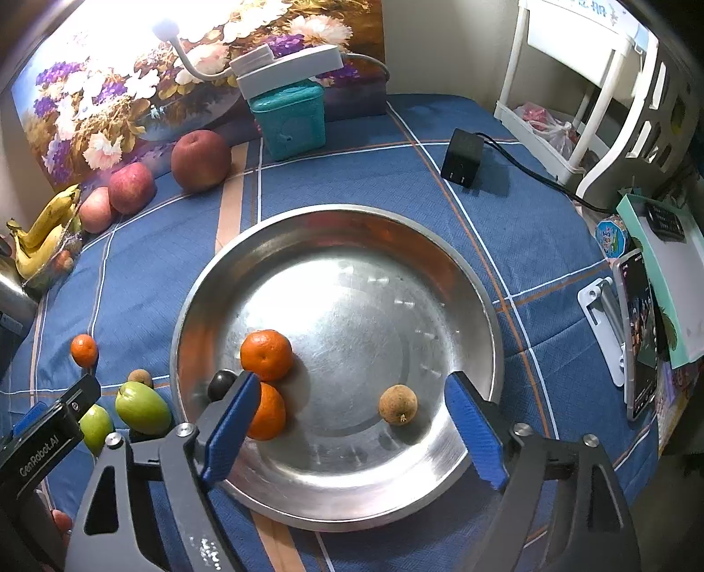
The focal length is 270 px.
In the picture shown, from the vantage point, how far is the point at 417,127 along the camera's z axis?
312mm

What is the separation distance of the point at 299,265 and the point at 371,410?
0.13 metres

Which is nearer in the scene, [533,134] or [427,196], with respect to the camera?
[427,196]

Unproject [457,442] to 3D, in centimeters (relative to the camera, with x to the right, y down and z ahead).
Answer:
(6.9, 9.0, 14.7)

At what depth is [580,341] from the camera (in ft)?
0.61

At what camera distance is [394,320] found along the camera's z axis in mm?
205

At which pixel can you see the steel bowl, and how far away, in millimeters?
[462, 281], 184 millimeters

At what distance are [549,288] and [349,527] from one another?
256 millimetres

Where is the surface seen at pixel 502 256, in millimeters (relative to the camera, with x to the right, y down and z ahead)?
(143, -43, 223)

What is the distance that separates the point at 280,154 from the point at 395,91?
0.26 metres

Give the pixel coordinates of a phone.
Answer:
(640,334)

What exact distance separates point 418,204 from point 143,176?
355 millimetres

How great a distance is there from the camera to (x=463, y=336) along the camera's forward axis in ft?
0.61

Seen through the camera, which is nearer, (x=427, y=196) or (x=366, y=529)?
(x=366, y=529)

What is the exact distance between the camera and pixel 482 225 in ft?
0.78

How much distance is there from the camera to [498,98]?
0.37 m

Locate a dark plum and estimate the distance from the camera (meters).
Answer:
(221, 384), 0.168 meters

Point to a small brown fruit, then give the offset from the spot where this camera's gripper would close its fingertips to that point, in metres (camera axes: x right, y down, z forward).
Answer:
[397,404], offset (0.028, 0.027, 0.028)

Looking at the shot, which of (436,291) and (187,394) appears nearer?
(187,394)

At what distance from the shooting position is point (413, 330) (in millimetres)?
201

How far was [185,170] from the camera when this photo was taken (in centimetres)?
23.8

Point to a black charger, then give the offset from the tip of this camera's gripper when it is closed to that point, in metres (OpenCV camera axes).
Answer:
(462,157), offset (0.113, -0.185, 0.102)
